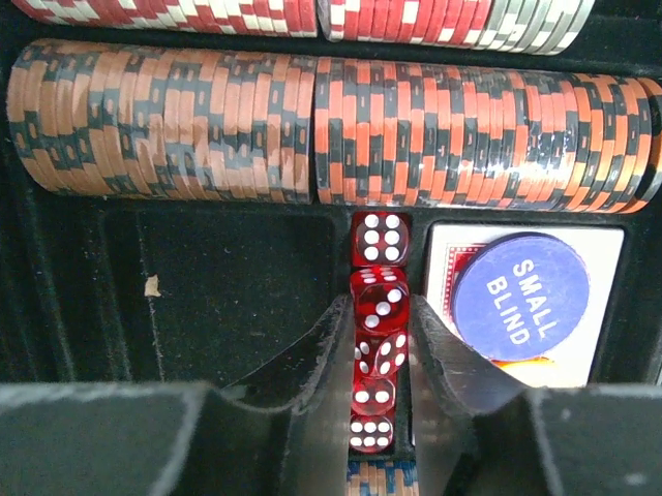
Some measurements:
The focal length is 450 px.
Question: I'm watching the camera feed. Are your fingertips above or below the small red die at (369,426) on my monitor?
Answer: above

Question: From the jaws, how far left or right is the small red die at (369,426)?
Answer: 0.2 in to the left

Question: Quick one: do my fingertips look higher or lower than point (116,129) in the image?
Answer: lower

